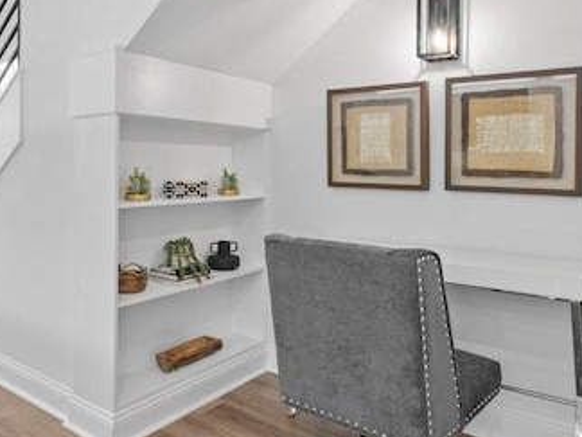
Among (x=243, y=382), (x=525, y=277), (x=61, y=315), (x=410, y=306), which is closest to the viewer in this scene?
(x=410, y=306)

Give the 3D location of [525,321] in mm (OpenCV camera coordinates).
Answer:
(994, 427, 2579)

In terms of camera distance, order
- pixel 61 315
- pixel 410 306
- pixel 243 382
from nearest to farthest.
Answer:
pixel 410 306
pixel 61 315
pixel 243 382

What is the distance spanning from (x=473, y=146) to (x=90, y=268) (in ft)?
5.96

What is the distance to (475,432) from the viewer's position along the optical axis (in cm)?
273

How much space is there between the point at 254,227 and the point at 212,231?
0.82 feet

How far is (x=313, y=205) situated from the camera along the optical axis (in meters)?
3.07

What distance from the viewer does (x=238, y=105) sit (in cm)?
288

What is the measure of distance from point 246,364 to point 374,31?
6.35 feet

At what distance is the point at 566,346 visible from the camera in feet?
8.25

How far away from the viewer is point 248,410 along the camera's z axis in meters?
2.80

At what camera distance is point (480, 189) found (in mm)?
2579

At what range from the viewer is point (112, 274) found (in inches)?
90.7

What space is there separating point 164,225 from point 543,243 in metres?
1.77

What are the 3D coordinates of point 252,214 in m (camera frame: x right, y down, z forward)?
(-0.25, -0.03, 3.28)

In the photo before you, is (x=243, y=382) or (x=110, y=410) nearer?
(x=110, y=410)

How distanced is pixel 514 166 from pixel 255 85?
137cm

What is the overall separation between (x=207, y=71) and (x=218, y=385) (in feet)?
5.41

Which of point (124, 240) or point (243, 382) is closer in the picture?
point (124, 240)

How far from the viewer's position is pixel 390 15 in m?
2.71

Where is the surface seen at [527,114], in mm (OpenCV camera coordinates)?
(993, -458, 2440)

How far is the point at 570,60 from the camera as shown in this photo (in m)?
2.36

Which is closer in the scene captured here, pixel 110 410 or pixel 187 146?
pixel 110 410
